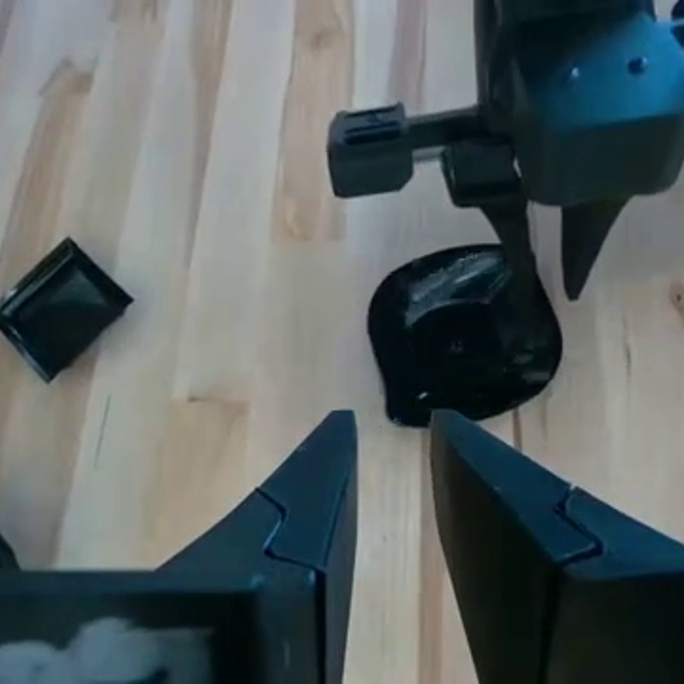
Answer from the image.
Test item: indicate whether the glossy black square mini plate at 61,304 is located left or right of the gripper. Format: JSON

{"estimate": "left"}

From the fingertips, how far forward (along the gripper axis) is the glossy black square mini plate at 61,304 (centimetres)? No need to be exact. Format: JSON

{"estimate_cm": 23}

